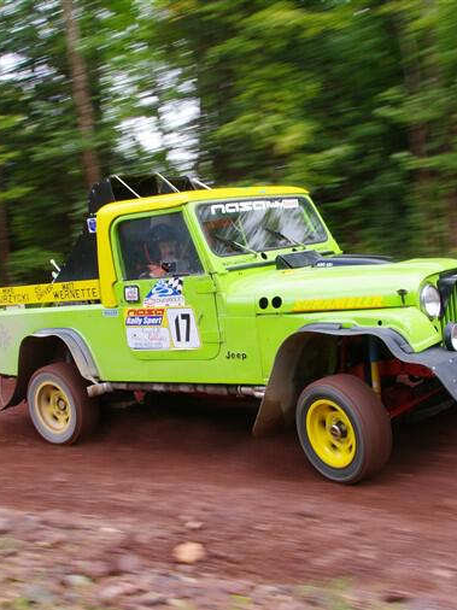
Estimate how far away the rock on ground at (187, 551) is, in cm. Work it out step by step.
Endpoints: (172, 553), (206, 553)
Real size ≈ 19.4 cm
Size in the image = 206 - 172 = 34 px
Focal length ≈ 780 px
Distance from the camera = focal length · real size / size in the image = 780 · 19.4 / 34 = 445.1 cm
